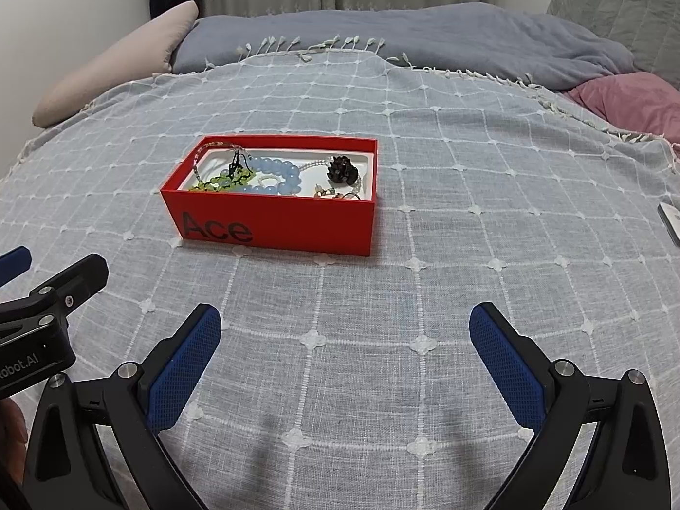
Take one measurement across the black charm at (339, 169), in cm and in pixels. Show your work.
Physical size ≈ 2.5 cm
Edges: (328, 167), (358, 173)
Size in the image = √((358 - 328)² + (173 - 167)²) = 31 px
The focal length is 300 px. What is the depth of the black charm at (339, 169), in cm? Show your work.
Distance = focal length × physical size / size in the image = 300 × 2.5 / 31 = 24.2 cm
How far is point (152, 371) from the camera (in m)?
0.060
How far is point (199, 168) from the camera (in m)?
0.266
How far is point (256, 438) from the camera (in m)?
0.140
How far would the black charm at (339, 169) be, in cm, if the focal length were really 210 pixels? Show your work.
Distance = focal length × physical size / size in the image = 210 × 2.5 / 31 = 16.9 cm
